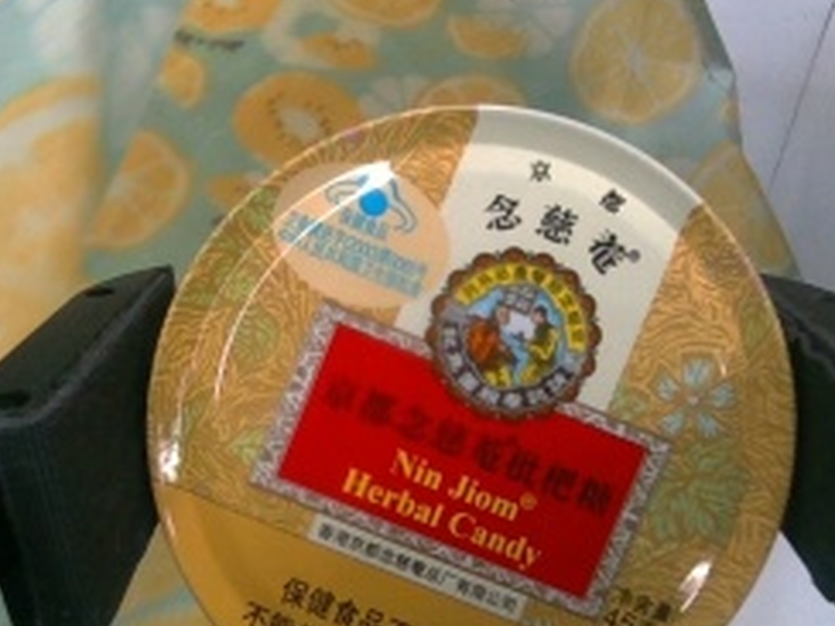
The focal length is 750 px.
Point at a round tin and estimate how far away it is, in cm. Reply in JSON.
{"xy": [470, 425], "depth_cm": 7.4}
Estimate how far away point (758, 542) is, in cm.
7.5
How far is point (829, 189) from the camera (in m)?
0.299
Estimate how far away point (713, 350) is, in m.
0.074
